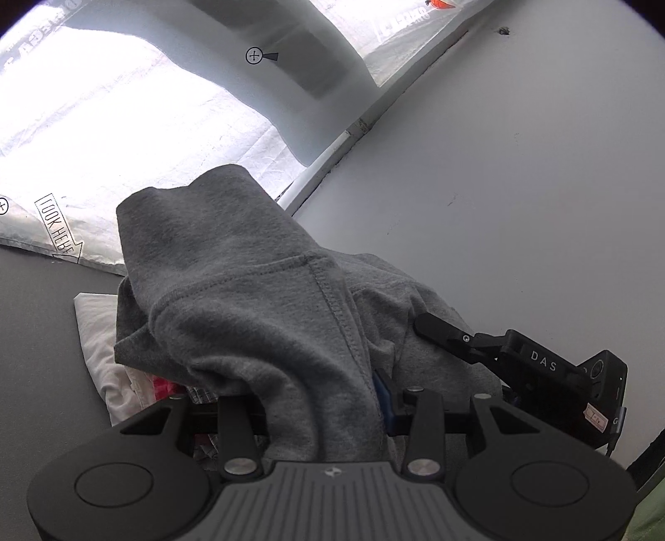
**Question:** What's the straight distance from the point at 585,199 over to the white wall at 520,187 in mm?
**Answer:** About 102 millimeters

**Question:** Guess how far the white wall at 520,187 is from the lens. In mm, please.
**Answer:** About 366 millimeters

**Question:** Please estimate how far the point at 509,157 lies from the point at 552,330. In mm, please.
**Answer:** About 264 millimeters

